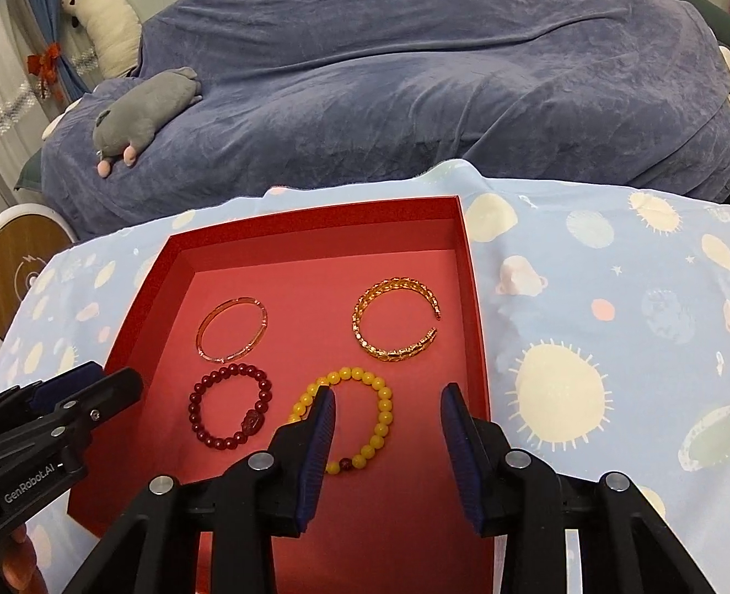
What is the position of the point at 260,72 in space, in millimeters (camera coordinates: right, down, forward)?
(-361, -753, 930)

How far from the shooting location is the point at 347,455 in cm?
17.2

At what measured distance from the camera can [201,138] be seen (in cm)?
73.1

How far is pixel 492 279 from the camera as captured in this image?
0.719 ft

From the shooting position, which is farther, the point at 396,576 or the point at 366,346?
the point at 366,346

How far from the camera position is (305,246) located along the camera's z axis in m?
0.260

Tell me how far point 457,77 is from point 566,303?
645 millimetres

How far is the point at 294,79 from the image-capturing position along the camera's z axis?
83.6 centimetres

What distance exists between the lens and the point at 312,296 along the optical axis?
0.247m

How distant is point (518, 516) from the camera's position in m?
0.058

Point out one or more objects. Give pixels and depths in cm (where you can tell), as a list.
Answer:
- red box (468, 296)
- yellow bead bracelet (355, 419)
- open gold cuff (395, 319): 22.1 cm
- dark red bead bracelet (230, 406)
- light blue patterned cloth (634, 355): 16.8 cm
- thin gold bangle (232, 328)

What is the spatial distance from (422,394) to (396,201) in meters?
0.125

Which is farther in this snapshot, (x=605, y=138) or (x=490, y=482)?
(x=605, y=138)

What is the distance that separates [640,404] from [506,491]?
0.156 meters

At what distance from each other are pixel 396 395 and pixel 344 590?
115mm

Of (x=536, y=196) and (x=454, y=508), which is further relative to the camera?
(x=536, y=196)

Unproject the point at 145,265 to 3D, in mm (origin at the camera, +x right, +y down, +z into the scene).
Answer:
(-250, -38, 331)

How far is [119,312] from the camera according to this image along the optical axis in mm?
293
